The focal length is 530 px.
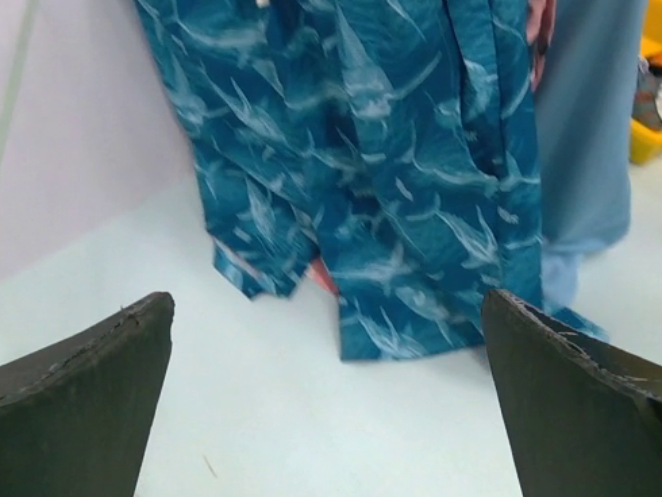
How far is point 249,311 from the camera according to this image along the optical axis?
0.625 meters

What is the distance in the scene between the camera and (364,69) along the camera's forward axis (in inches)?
14.43

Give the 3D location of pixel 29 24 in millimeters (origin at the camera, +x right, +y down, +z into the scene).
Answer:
(-307, -227, 528)

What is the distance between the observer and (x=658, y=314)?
54.9 cm

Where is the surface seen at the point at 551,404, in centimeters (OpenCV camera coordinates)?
(4.3, 3.0, 10.3)

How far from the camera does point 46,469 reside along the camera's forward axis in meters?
0.085

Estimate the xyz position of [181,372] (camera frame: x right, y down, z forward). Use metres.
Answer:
(-0.167, 0.138, 0.592)

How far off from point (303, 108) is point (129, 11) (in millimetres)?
263

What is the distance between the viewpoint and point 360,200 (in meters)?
0.533

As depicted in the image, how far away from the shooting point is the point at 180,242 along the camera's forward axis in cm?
70.1

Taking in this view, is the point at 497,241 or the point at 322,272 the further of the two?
the point at 322,272

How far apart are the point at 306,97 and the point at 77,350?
391mm

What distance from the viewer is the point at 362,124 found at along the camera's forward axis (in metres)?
0.401

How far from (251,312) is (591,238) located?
15.29 inches

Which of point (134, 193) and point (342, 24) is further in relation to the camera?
point (134, 193)

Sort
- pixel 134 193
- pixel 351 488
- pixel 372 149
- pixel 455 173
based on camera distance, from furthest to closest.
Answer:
pixel 134 193
pixel 351 488
pixel 372 149
pixel 455 173

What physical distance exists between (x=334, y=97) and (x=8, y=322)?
51.5 centimetres

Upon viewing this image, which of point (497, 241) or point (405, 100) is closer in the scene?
point (405, 100)

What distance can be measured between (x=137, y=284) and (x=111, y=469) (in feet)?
1.964

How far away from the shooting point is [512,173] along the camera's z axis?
355mm

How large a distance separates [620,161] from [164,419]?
0.512 m

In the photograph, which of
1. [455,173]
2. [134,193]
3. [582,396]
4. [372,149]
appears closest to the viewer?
[582,396]

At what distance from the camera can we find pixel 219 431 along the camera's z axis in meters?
0.547
